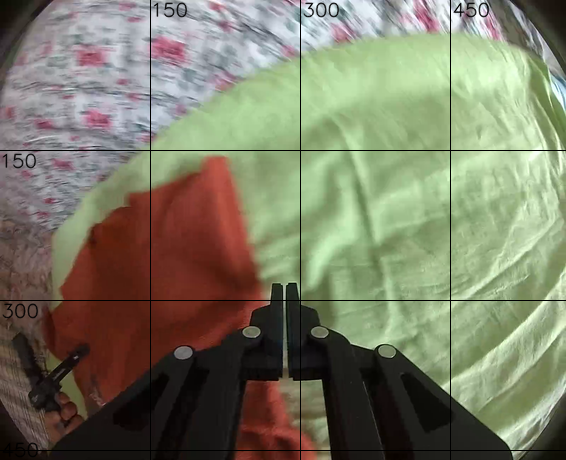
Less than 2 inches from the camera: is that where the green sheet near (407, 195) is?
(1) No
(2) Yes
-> 1
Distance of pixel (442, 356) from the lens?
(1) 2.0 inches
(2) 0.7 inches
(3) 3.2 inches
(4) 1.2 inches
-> 3
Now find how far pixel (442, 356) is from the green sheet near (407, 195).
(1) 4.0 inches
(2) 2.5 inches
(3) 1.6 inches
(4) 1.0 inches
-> 1
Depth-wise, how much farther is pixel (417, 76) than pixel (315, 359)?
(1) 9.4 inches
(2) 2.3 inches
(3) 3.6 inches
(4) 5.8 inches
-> 2
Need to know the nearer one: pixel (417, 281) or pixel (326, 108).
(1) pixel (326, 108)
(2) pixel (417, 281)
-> 2
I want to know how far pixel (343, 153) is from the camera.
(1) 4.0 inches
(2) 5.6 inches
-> 2
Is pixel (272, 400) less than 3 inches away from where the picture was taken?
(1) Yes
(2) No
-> 2
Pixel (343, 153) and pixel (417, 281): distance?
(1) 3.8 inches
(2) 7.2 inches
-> 1
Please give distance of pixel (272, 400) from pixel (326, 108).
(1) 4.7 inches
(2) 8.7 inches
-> 2
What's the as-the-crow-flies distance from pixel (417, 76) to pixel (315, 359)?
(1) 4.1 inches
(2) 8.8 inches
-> 2
